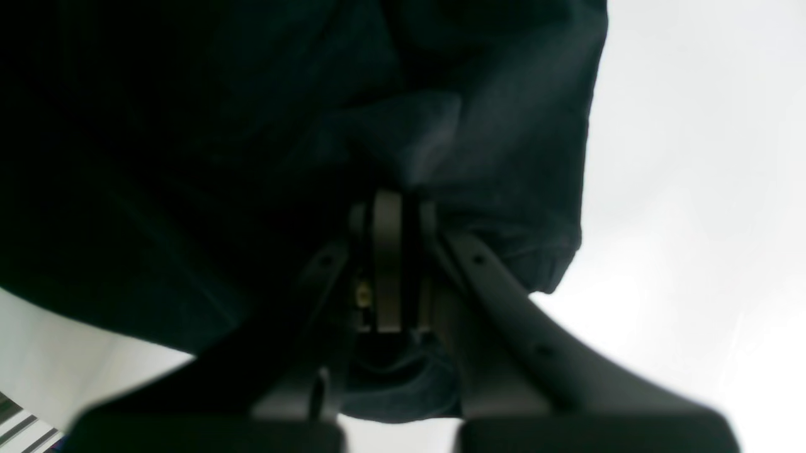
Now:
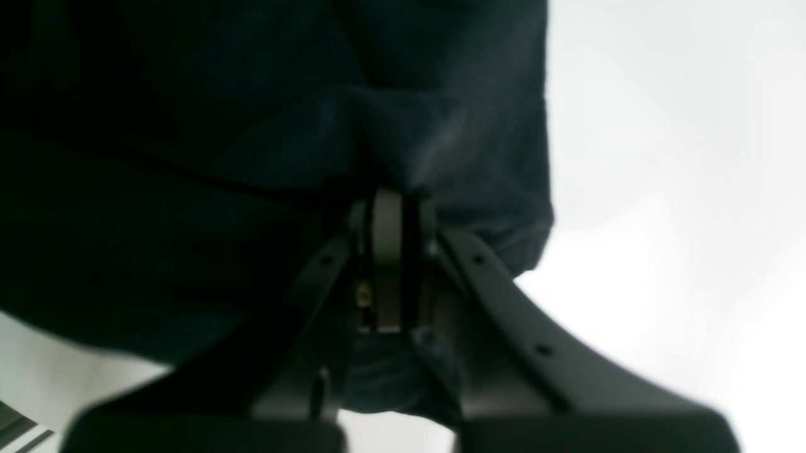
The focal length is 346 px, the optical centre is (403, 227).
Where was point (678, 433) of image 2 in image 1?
on the gripper
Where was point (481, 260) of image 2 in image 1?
on the gripper
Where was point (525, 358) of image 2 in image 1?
on the gripper
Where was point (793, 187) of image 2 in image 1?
out of view
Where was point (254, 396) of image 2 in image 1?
on the gripper
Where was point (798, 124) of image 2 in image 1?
out of view
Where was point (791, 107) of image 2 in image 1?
out of view
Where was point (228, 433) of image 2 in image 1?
on the gripper
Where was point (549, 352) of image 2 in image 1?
on the gripper
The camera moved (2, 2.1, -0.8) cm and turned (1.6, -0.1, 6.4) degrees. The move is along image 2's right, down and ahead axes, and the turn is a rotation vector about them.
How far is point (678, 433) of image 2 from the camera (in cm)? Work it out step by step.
Same point in image 1: it moves with the camera, so can't triangulate
Estimated depth ≈ 4.0 cm
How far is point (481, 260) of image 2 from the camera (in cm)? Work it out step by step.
Same point in image 1: it moves with the camera, so can't triangulate
Estimated depth ≈ 8.5 cm
